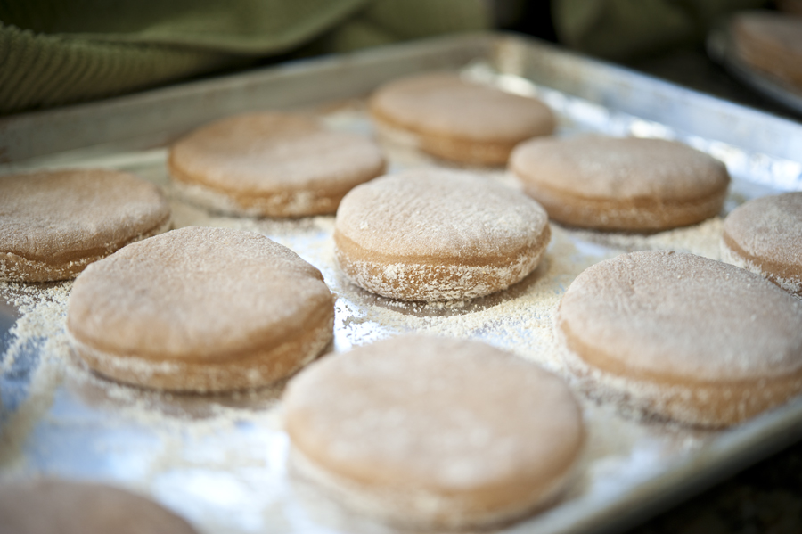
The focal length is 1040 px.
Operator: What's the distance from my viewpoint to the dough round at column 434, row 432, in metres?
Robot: About 0.276 metres
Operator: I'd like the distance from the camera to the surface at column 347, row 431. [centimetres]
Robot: About 27.7 centimetres
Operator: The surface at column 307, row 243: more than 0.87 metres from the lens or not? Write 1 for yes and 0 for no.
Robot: 0
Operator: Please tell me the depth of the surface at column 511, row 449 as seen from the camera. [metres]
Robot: About 0.272 metres
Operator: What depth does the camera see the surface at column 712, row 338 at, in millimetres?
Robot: About 309 millimetres
